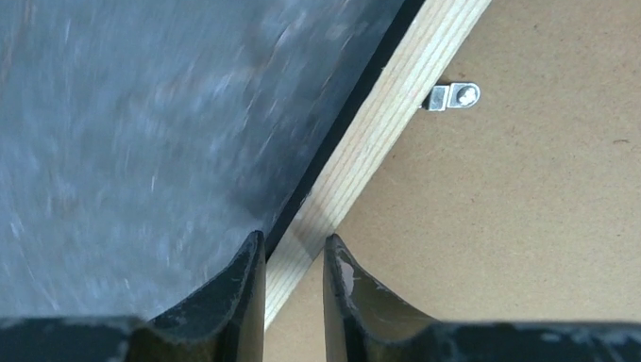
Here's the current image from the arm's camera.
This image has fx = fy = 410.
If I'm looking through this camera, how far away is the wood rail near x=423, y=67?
11.7 cm
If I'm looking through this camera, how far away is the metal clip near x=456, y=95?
12.7 cm
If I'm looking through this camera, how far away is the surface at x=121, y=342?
3.2 cm
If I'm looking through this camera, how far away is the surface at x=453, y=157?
14.0 cm
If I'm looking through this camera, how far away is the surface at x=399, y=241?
15.9 cm
